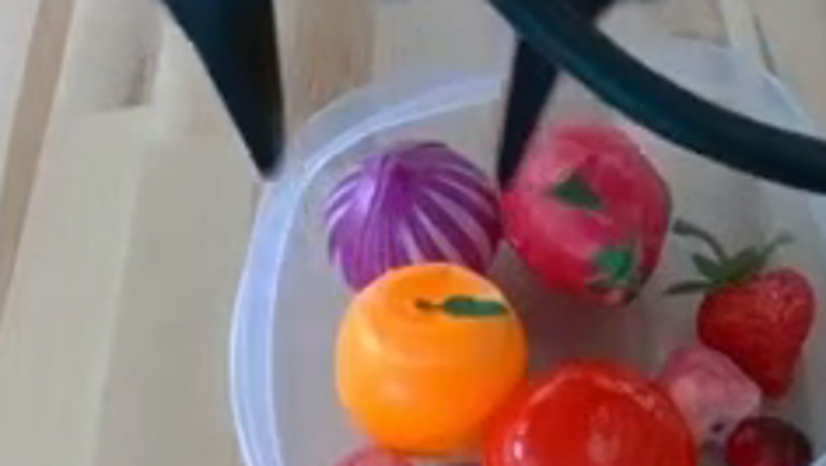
I'd like to know the width of the produce seen at column 428, row 331.
0.048 metres

What's the distance from my viewpoint to the red tomato seen at column 593, row 429?
0.276 metres

Need depth of the strawberry seen at column 754, row 317 from the camera.
0.301 metres

